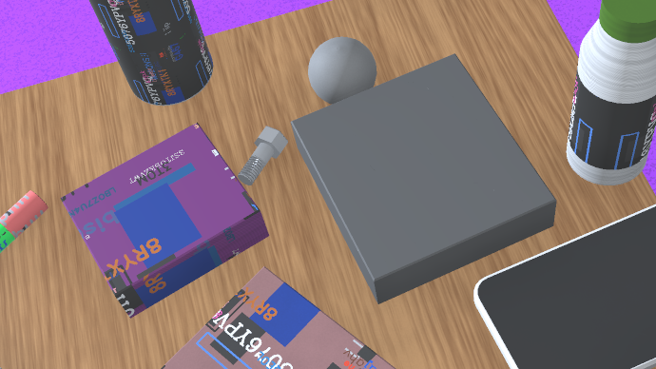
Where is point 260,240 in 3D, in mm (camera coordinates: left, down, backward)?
(36, 30, -517)

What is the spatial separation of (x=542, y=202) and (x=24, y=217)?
0.932 ft

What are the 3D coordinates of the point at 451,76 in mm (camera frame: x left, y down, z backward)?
(-69, -60, -531)

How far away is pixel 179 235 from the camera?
49.4 centimetres

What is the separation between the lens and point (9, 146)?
57.9 centimetres

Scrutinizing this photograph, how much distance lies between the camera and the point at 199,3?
62.8 cm

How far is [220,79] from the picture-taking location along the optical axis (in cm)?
58.7

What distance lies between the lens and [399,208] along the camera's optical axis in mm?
486

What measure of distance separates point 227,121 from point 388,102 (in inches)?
4.04

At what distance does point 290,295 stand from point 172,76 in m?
0.165

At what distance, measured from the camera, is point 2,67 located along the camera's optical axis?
619 millimetres

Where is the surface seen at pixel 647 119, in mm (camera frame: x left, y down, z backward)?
(-158, -32, -465)

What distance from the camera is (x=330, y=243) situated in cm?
51.1

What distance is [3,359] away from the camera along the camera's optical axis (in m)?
0.499

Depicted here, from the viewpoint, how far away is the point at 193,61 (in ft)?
1.834

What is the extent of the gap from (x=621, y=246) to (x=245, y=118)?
0.229m
